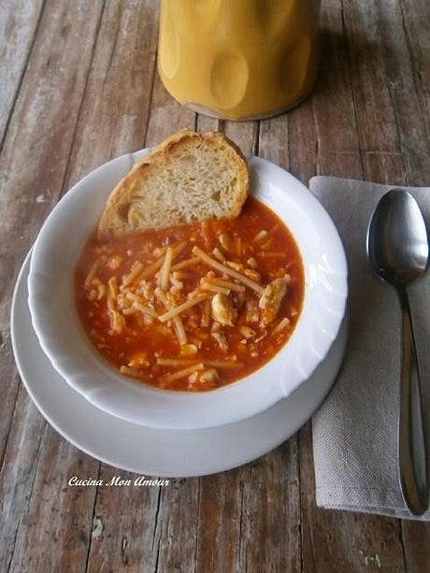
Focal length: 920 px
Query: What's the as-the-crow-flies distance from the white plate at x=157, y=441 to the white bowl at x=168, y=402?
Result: 1.5 in
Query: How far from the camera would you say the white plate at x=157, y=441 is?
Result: 24.7 in
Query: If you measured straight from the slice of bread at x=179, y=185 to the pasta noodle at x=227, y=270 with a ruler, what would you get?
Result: 3.3 in
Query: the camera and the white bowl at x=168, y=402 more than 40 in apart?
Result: no
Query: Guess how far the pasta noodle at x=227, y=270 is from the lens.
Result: 26.1 in
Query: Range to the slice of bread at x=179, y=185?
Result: 27.5 in
